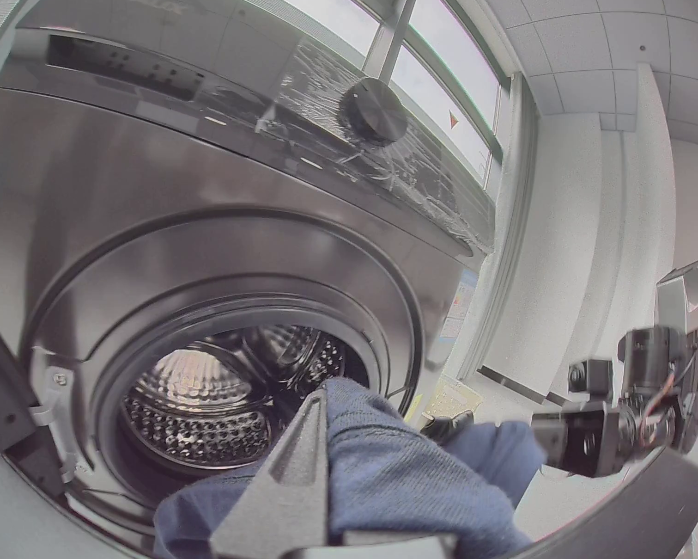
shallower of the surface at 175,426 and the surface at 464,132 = surface at 175,426
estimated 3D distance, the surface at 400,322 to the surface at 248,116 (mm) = 254
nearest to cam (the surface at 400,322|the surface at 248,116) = surface at 248,116
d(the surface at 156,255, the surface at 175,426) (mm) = 417
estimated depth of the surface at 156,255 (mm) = 126
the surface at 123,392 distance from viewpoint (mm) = 125
